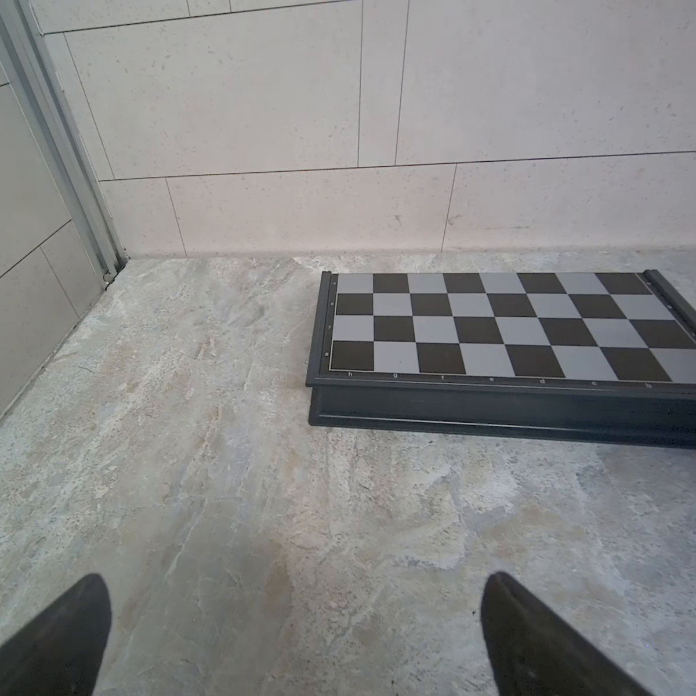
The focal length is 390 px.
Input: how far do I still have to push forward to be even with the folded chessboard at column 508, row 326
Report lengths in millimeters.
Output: Close to 177 mm.
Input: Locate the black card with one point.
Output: I can't tell, because I don't see any black card.
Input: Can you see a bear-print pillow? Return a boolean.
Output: False
